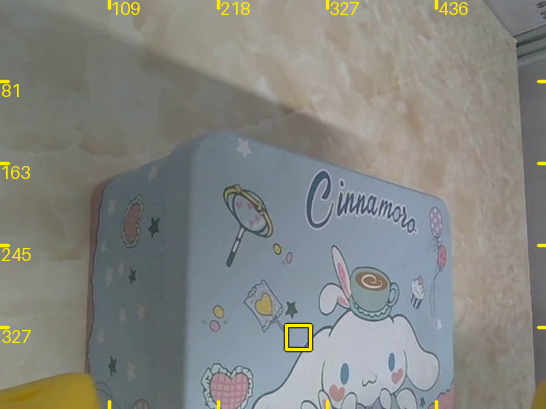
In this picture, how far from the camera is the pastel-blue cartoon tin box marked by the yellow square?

15.3 cm

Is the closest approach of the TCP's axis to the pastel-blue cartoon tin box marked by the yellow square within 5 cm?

yes

